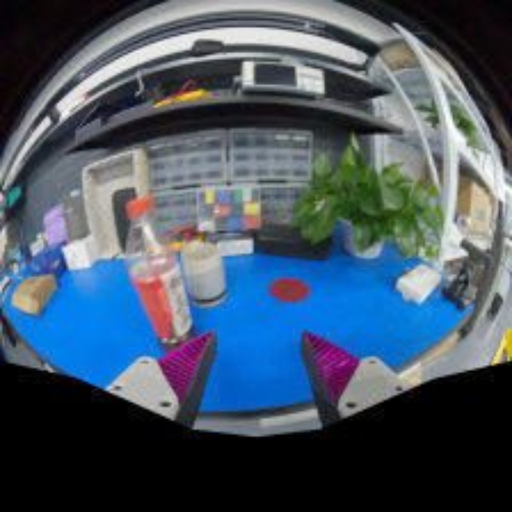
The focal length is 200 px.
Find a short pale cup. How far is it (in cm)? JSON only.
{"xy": [206, 275], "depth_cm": 35.0}
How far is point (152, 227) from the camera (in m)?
0.194
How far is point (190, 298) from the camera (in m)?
0.403
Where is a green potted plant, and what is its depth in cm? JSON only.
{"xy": [373, 202], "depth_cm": 37.4}
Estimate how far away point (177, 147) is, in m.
0.537
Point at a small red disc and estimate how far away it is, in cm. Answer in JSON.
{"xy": [289, 289], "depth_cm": 42.6}
